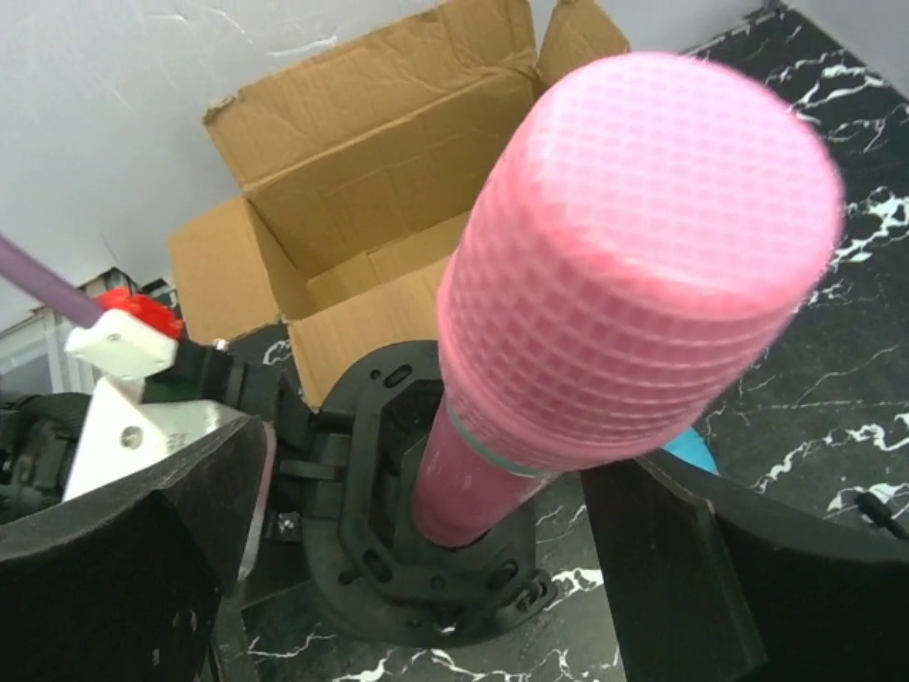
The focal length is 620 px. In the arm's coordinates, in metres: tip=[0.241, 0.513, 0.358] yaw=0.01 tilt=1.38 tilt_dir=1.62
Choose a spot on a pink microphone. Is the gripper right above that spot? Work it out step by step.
Pink microphone: pixel (642, 255)
Spot straight below the gripper: (497, 593)
Gap right in the image ~ 0.044 m
Gap up in the image ~ -0.019 m, ignoring height (the point only appears above the landing spot because of the viewpoint)
Image right, in the arm's axes = (cos(yaw), sin(yaw)) = (cos(0.01), sin(0.01)) = (1.000, 0.010)
Image up, in the arm's axes = (-sin(yaw), cos(yaw)) = (-0.010, 1.000)
Move = gap right * image right + gap up * image up = 0.044 * (1.000, 0.010) + (-0.019) * (-0.010, 1.000) = (0.044, -0.019) m
New position = tip + move = (0.241, 0.513) + (0.044, -0.019) = (0.285, 0.494) m
Length of the move = sqrt(0.044**2 + (-0.019)**2) = 0.048 m
Lined up (within 0.02 m)? 0.048 >= 0.02, so no
